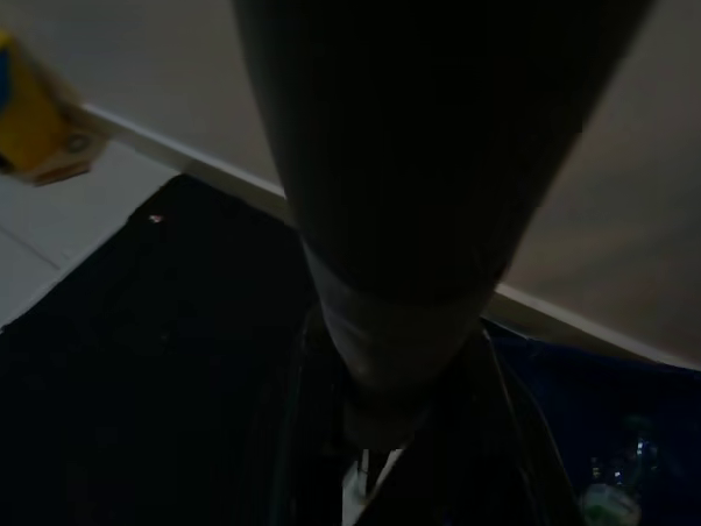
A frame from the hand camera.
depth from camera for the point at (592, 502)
That's 21.5 inches.
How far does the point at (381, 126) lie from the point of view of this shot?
About 2.6 inches.
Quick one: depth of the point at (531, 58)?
Maybe 2.5 inches.
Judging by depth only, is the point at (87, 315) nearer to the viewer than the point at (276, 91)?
no
